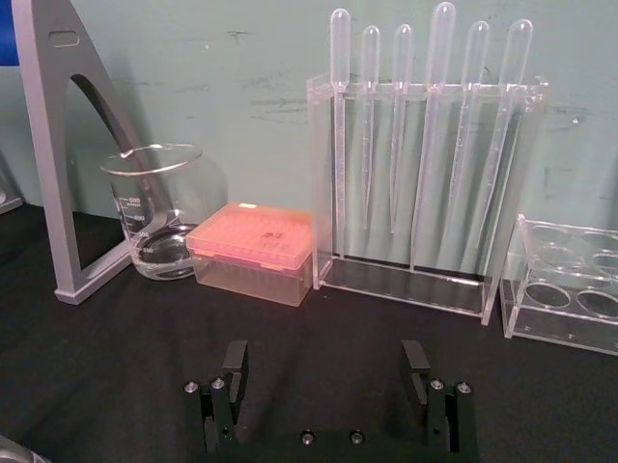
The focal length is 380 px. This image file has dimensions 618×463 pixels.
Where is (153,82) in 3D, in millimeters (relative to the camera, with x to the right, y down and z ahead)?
(-162, -157, 398)

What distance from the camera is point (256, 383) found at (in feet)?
0.885

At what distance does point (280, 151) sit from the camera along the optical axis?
1.263 feet

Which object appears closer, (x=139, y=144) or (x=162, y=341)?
(x=162, y=341)

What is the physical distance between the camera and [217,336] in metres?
0.312

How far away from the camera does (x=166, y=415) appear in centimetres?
24.9

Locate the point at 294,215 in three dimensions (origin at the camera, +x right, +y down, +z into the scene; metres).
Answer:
(-0.012, -0.016, 0.382)

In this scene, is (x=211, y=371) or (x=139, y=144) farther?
(x=139, y=144)

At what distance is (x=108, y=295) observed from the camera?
0.364 metres

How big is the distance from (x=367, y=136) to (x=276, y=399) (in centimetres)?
22.8

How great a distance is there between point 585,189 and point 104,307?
0.428 metres

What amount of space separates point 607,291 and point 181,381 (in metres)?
0.331

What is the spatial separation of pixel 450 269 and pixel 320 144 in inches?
6.99

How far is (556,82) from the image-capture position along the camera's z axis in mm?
278

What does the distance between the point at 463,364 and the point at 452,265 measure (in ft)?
0.388

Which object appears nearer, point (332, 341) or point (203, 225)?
point (332, 341)

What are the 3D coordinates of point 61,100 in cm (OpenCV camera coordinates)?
(-20.5, -11.0, 31.4)

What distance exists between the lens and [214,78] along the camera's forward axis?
1.219 feet

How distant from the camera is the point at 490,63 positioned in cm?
28.6

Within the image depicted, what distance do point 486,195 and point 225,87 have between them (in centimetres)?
26.3

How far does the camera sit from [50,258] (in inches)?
16.84
